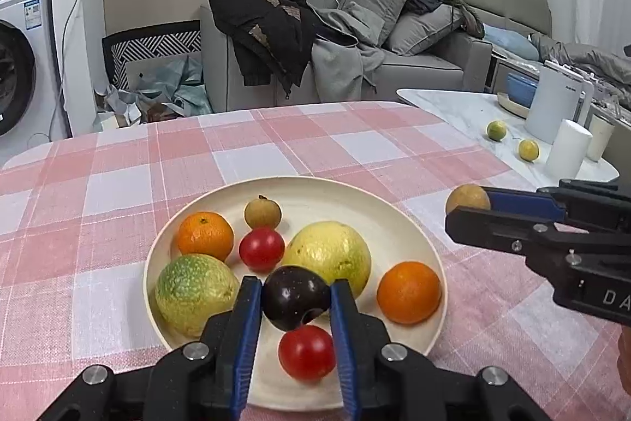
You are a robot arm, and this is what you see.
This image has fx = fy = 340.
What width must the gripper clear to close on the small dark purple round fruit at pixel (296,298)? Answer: 0.024 meters.
